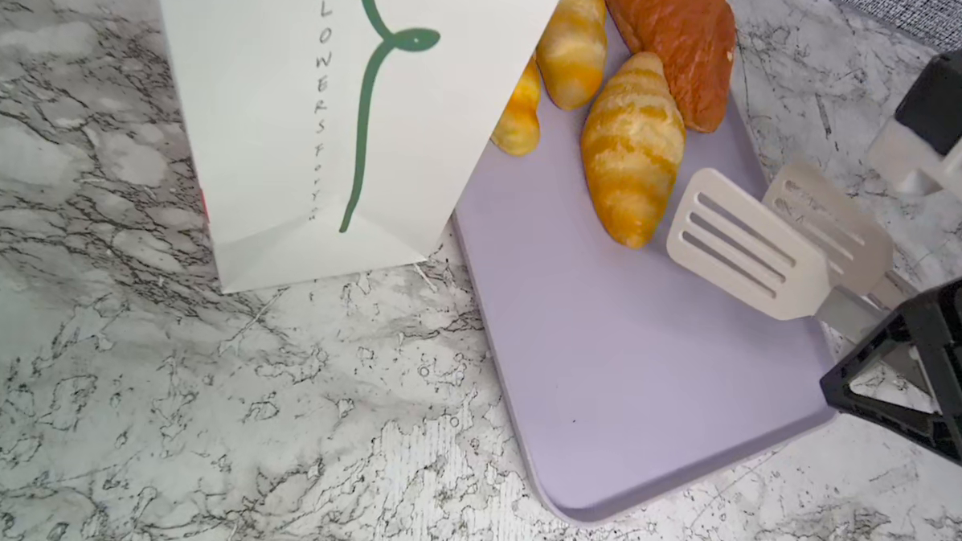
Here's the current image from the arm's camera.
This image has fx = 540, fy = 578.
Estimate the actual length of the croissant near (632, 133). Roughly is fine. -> 5 in
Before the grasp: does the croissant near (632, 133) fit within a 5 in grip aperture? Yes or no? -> Yes
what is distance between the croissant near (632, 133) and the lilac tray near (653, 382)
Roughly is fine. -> 6 in
